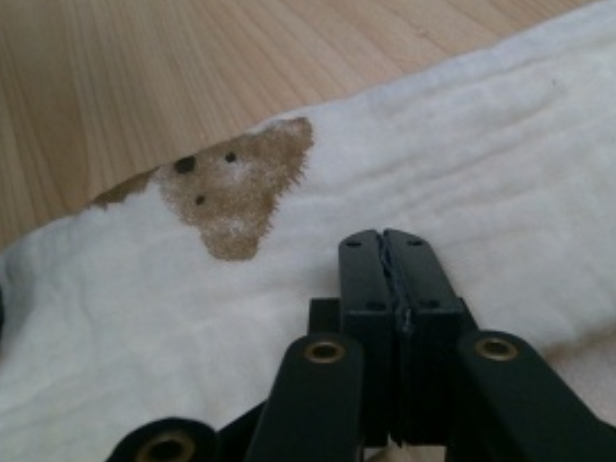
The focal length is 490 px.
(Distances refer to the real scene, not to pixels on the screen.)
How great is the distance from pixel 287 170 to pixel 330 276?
2.1 centimetres

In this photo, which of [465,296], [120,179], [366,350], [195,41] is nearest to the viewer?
[366,350]

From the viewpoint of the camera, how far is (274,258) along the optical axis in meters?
0.09

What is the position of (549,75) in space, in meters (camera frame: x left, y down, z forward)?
(-0.067, -0.043, 0.131)

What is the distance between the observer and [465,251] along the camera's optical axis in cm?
9.7

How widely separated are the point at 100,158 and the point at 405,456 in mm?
111

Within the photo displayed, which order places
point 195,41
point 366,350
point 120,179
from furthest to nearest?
1. point 195,41
2. point 120,179
3. point 366,350

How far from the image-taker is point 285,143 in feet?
0.31

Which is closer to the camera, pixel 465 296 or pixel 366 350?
pixel 366 350

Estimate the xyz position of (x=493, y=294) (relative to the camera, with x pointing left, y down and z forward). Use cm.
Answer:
(-3.8, 1.3, 9.8)

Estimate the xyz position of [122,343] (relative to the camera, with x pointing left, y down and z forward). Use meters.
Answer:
(0.032, 0.020, 0.087)

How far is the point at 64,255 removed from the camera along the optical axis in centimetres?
9.6

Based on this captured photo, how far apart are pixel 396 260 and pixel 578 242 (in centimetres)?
5.5

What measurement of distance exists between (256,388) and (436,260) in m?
0.04

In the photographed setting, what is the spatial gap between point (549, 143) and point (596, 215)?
2.2 centimetres

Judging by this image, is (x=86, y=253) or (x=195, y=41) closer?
(x=86, y=253)

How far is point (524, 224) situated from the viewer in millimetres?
111

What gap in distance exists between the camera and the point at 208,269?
3.43 inches

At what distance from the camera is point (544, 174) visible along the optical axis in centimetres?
11.4

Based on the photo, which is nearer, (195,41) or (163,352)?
(163,352)

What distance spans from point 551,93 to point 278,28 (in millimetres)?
85

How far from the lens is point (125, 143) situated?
14.4cm

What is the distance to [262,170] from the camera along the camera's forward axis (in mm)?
92
